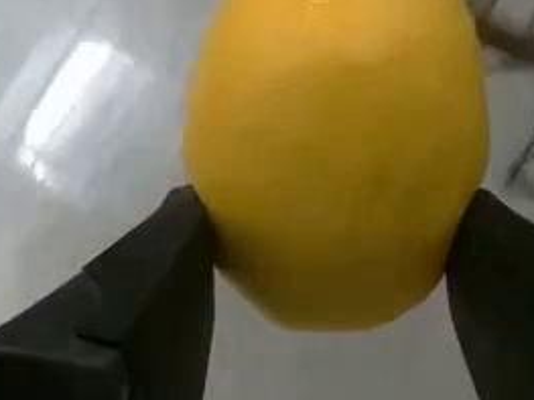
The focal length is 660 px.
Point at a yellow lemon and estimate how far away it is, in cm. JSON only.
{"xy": [338, 122], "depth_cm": 8.9}
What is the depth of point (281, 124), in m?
0.090
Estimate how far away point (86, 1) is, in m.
0.239
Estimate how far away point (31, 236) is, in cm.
22.7
